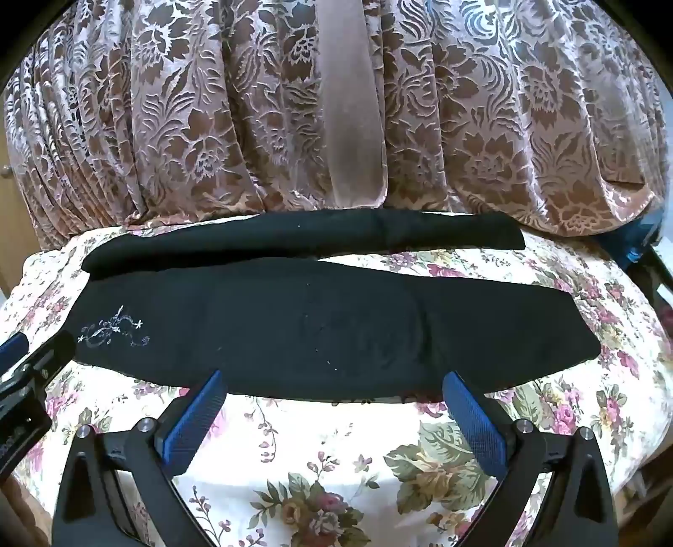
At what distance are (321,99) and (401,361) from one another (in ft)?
1.543

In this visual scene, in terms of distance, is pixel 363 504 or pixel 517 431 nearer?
pixel 517 431

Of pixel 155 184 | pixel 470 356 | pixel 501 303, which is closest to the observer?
pixel 470 356

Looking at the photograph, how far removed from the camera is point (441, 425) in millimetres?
191

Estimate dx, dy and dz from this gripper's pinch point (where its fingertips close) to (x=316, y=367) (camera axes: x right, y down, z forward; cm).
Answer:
(-1.7, 3.2, 10.2)

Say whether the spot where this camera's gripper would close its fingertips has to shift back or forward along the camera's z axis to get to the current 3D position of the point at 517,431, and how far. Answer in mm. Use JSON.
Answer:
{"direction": "back", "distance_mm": 69}

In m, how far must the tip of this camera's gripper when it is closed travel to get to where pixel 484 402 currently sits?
0.075

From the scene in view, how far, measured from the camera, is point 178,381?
213mm

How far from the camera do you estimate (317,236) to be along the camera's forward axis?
377mm

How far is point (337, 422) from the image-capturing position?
19.6cm

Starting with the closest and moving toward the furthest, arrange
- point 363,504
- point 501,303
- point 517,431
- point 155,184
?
point 517,431 < point 363,504 < point 501,303 < point 155,184

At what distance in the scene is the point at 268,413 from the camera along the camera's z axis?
197mm

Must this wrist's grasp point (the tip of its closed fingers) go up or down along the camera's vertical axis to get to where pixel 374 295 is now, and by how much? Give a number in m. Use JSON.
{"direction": "up", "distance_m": 0.034}

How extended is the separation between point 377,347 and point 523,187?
0.486 meters

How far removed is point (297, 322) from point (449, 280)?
215 mm

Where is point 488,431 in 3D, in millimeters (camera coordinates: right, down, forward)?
(52, 47, 67)

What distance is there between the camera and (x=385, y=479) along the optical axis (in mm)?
156

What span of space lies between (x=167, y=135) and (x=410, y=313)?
21.10 inches

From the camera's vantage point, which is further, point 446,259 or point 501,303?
point 446,259

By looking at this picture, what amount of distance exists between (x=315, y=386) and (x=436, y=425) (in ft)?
0.372

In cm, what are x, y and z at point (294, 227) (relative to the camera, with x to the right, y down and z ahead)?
(-6.1, -10.0, 38.5)

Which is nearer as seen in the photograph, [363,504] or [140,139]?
[363,504]

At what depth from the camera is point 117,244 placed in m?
0.348

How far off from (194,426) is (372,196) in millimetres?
490

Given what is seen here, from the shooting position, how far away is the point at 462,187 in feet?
1.700

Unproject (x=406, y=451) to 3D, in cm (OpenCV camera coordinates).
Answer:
(5.8, 12.6, 17.4)

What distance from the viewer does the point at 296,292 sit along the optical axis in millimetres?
306
